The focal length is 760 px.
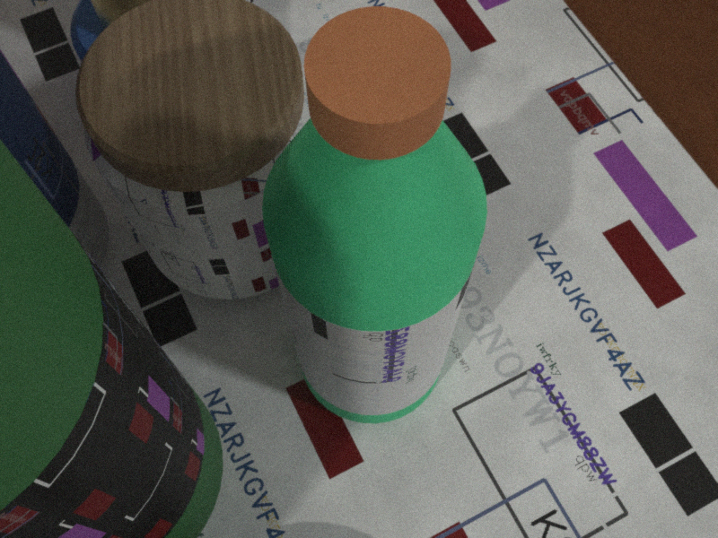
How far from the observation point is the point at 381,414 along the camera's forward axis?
0.990 feet

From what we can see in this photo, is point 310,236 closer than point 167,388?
Yes

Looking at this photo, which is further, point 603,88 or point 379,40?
point 603,88

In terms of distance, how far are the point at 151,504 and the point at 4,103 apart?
13.8 cm

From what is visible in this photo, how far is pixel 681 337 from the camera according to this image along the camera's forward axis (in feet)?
1.08

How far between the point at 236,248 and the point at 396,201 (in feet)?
0.42

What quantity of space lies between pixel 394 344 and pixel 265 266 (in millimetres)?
103

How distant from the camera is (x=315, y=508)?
0.987 ft

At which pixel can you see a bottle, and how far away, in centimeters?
(374, 215), 17.6 centimeters

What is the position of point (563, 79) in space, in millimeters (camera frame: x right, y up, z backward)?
(104, 97, -387)

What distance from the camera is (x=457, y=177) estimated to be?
0.18 metres

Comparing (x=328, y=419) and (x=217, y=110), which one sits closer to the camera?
(x=217, y=110)

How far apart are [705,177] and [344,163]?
0.26m

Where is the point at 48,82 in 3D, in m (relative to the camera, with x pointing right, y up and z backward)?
(-0.159, 0.095, -0.388)

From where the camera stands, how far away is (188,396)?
258 mm

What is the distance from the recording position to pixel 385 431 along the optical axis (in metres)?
0.31

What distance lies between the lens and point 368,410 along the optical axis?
0.964 feet

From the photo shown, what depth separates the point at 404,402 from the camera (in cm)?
29.2
